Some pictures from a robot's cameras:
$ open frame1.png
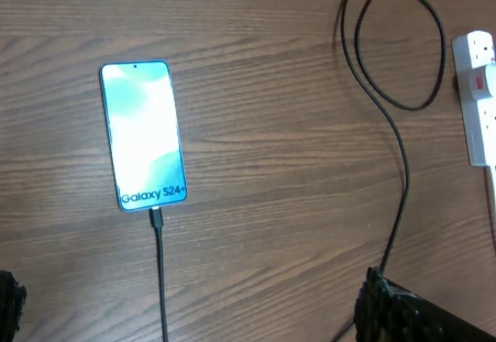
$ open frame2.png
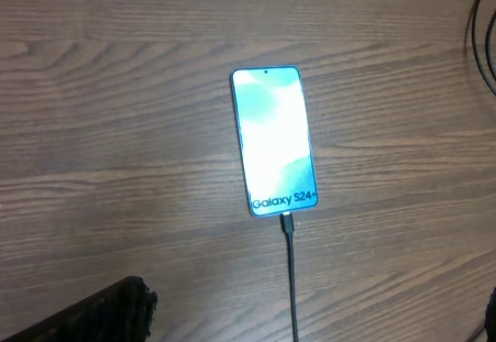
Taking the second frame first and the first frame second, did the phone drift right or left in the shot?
left
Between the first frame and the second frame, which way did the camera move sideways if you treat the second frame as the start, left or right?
right
